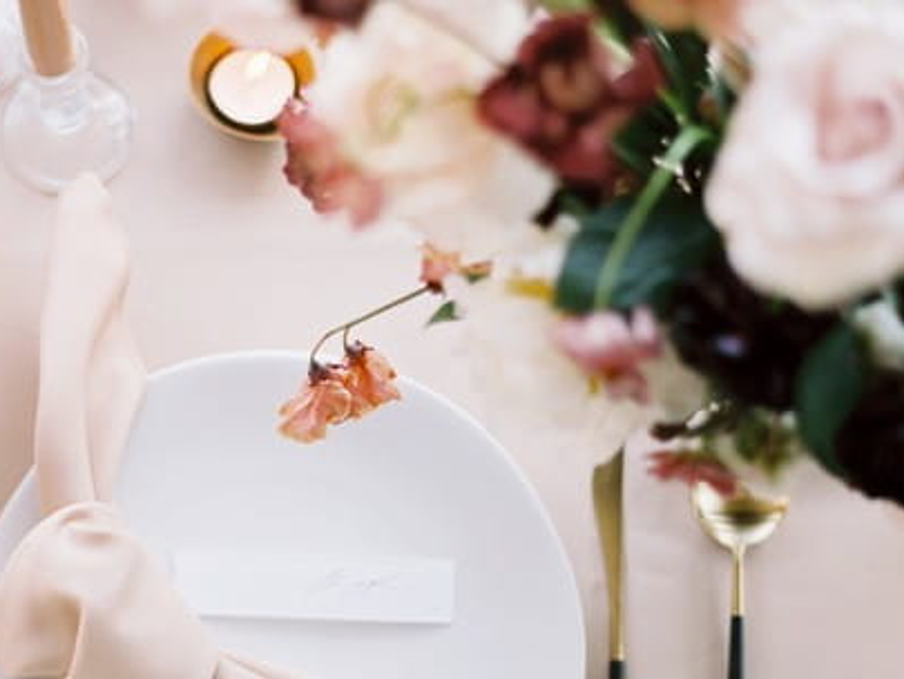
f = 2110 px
**Question:** Give the depth of the white round plate at (280, 505) relative to the camera.
(A) 0.969m
(B) 0.528m
(C) 1.781m
**Answer:** (A)

**Question:** Length of the white place card at (315, 586) (longest side)?
(A) 0.126m
(B) 0.208m
(C) 0.562m
(D) 0.341m
**Answer:** (A)

